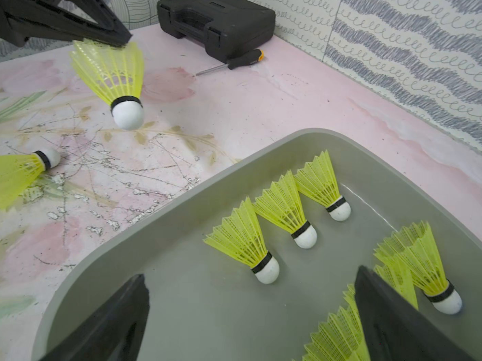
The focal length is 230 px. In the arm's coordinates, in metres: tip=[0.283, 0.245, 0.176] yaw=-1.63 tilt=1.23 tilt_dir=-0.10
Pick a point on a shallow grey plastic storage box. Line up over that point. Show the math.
Shallow grey plastic storage box: pixel (220, 317)
Where the gripper would land: (231, 340)
Offset right in the image ≈ -0.012 m
Offset up in the image ≈ 0.016 m
Image right, in the arm's axes = (cos(yaw), sin(yaw)) = (cos(-1.63), sin(-1.63)) = (-0.059, -0.998)
Image up, in the arm's axes = (-sin(yaw), cos(yaw)) = (0.998, -0.059)
Move = offset right * image right + offset up * image up = -0.012 * (-0.059, -0.998) + 0.016 * (0.998, -0.059) = (0.017, 0.011) m
Target = tip + move = (0.283, 0.245) + (0.017, 0.011) = (0.300, 0.256) m
Length of the move = sqrt(0.017^2 + 0.011^2) = 0.02025 m
Lined up before the move (within 0.02 m)? 0.02025 >= 0.02, so no
